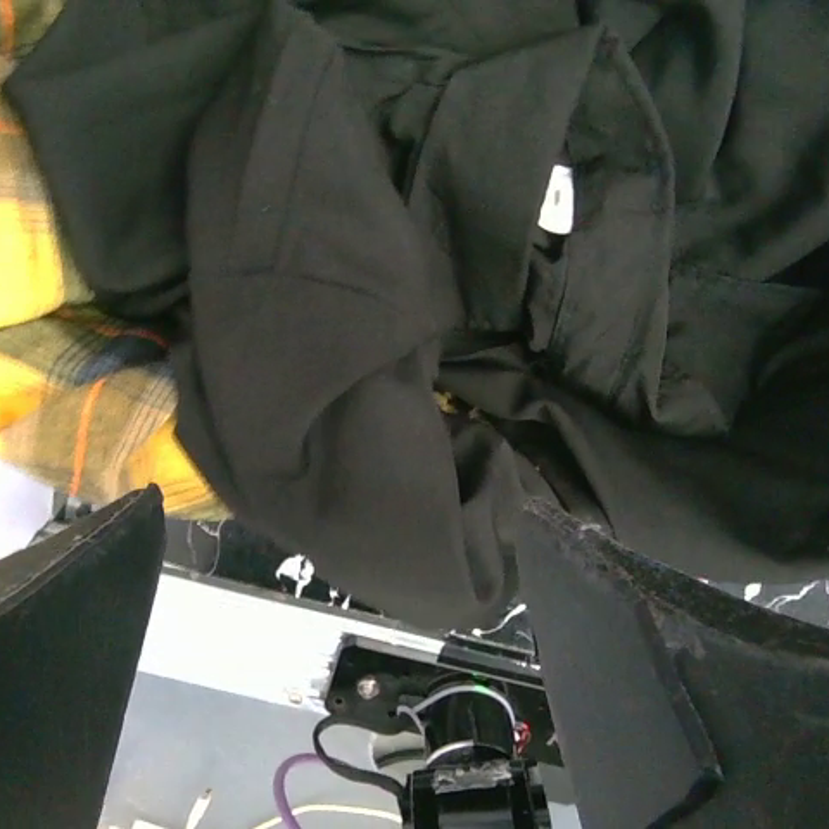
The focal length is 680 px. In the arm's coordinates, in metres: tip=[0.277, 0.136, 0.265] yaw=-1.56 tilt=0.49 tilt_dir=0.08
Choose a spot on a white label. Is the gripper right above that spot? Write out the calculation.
White label: pixel (555, 220)
Going straight down, the gripper lands at: (347, 413)
Offset right in the image ≈ 0.074 m
Offset up in the image ≈ 0.048 m
Image right, in the arm's axes = (cos(yaw), sin(yaw)) = (cos(-1.56), sin(-1.56)) = (0.011, -1.000)
Image up, in the arm's axes = (-sin(yaw), cos(yaw)) = (1.000, 0.011)
Move = offset right · image right + offset up · image up = 0.074 · (0.011, -1.000) + 0.048 · (1.000, 0.011) = (0.049, -0.073) m
New position = tip + move = (0.277, 0.136) + (0.049, -0.073) = (0.326, 0.063) m
Distance to move = √(0.049² + (-0.073)²) = 0.088 m
Lined up (within 0.02 m)? 0.088 ≥ 0.02, so no
